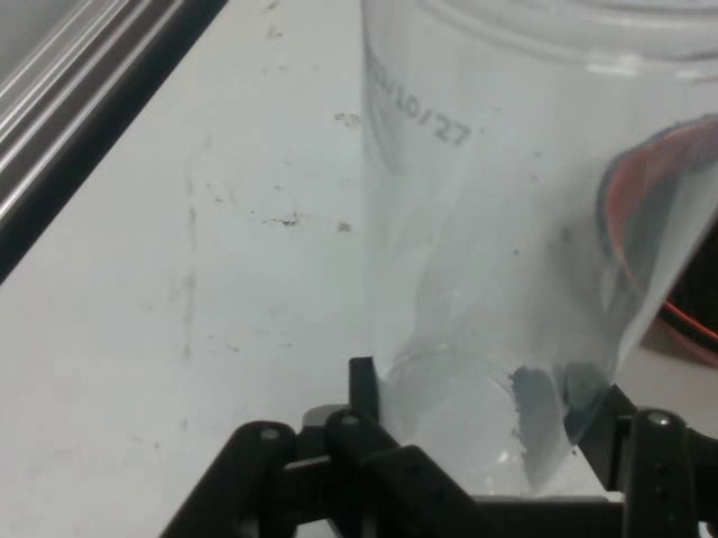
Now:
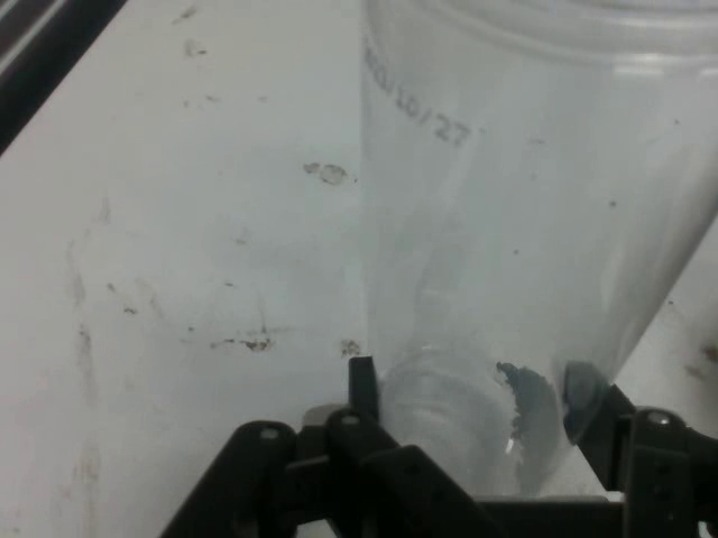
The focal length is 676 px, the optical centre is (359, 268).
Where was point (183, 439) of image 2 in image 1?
[242, 272]
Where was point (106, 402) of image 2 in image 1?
[201, 250]
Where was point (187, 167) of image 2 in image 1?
[260, 116]
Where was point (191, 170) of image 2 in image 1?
[262, 118]
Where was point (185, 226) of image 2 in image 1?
[255, 153]
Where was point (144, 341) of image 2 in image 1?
[225, 219]
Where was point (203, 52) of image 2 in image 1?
[281, 34]
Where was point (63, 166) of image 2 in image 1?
[184, 113]
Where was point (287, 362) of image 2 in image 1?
[306, 235]
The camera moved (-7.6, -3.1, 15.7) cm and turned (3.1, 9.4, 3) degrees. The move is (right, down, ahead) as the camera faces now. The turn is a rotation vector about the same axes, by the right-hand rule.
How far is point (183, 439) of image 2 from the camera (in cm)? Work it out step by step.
In image 1: (242, 272)
Lens distortion: small
With the camera's turn undone = (242, 272) rotated by (-3.1, -9.4, -3) degrees = (124, 319)
Shift in y = 319 − 439 = -120 px
Pixels from centre = 319 − 268 = 51 px
Depth = (focal length × move down − pixels from centre × move ahead) / shift = (676 × (-3.1) − 51 × 15.7) / (-120) = (-2095.6 − 800.7) / (-120) = -2896.3 / (-120) = 24.1 cm
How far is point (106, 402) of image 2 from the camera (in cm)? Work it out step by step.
In image 1: (201, 250)
Lens distortion: small
With the camera's turn undone = (201, 250) rotated by (-3.1, -9.4, -3) degrees = (78, 298)
Shift in y = 298 − 402 = -104 px
Pixels from centre = 298 − 268 = 30 px
Depth = (focal length × move down − pixels from centre × move ahead) / shift = (676 × (-3.1) − 30 × 15.7) / (-104) = (-2095.6 − 471) / (-104) = -2566.6 / (-104) = 24.7 cm
